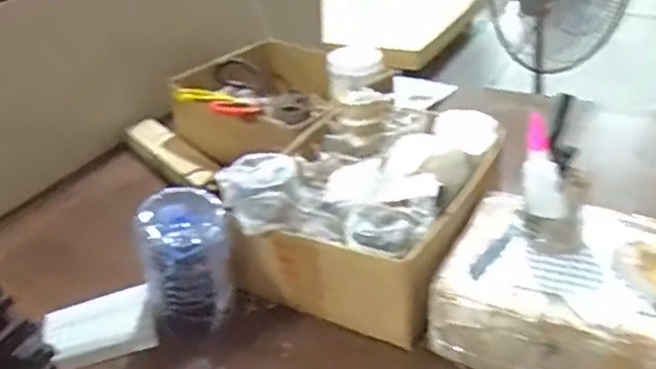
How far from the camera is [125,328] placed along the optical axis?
0.718m

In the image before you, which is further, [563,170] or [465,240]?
[465,240]

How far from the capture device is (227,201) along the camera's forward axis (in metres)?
0.723

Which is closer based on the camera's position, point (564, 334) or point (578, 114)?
point (564, 334)

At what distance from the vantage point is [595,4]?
146.2 centimetres

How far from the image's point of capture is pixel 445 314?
0.628 meters

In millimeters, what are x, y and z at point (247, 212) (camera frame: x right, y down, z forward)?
(-87, 30, 686)

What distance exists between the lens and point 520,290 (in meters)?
0.588

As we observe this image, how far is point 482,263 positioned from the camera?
64.7 centimetres

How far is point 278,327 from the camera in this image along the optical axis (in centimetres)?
70.8

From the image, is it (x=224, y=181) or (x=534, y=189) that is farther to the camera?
(x=224, y=181)

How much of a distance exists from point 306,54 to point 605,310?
0.812 meters

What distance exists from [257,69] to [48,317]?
1.906ft

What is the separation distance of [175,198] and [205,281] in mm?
100

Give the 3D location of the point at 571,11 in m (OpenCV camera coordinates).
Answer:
(0.568, -0.403, 1.483)

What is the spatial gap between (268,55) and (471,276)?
26.64 inches

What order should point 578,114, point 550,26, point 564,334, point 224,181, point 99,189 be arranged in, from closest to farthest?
point 564,334 → point 224,181 → point 99,189 → point 578,114 → point 550,26

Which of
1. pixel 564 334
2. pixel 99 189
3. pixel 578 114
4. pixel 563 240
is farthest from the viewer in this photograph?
pixel 578 114

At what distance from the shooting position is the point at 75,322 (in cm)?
72.9

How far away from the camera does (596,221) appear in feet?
2.258

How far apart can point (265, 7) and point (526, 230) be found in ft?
3.295

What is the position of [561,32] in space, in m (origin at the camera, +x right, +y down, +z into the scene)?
(0.562, -0.364, 1.524)

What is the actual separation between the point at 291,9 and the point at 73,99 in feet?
2.081
